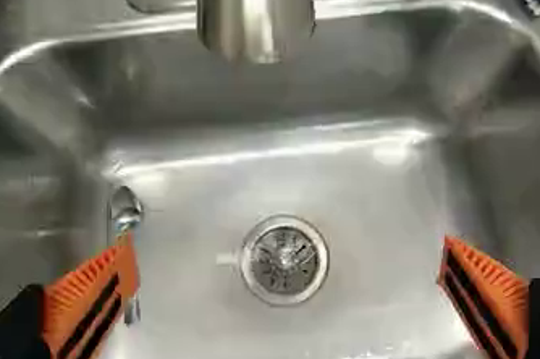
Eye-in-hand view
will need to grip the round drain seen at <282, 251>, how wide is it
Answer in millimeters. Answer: 110mm or so.
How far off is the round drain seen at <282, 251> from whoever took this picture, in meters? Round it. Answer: 0.50m.
